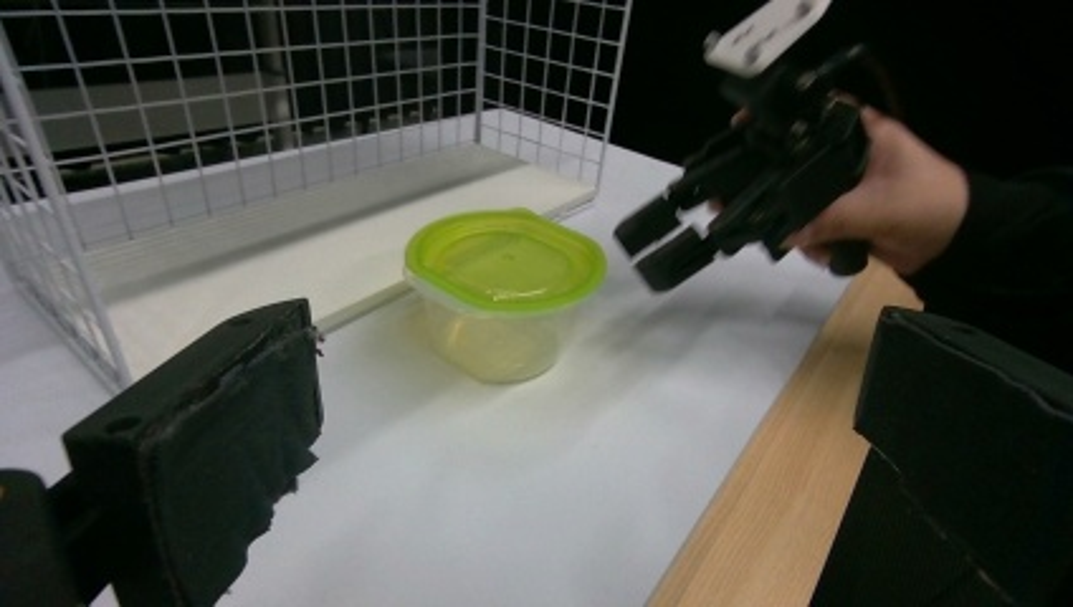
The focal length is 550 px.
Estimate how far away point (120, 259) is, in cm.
33.2
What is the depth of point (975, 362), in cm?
6.9
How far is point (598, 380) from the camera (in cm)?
31.5
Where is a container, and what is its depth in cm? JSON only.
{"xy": [507, 297], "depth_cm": 26.5}
